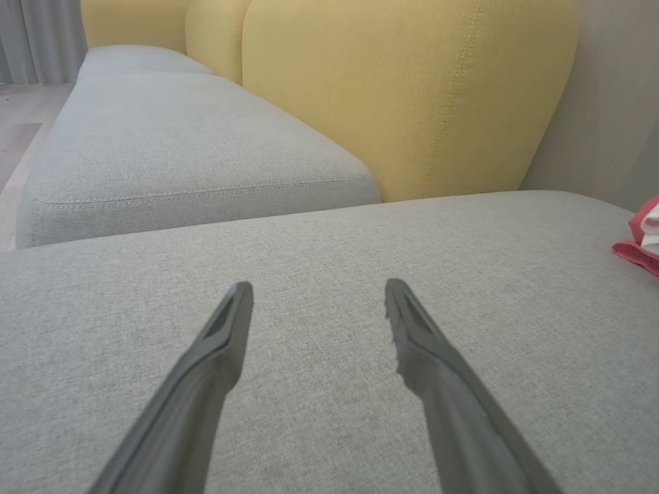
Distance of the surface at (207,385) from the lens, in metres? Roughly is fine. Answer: 0.07 metres
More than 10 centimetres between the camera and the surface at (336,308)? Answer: Yes
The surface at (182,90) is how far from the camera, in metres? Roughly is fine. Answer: 0.88 metres
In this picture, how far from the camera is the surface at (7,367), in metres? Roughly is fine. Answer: 0.15 metres
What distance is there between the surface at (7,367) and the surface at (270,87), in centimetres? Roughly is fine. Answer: 113 centimetres
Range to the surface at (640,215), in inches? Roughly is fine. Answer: 12 inches
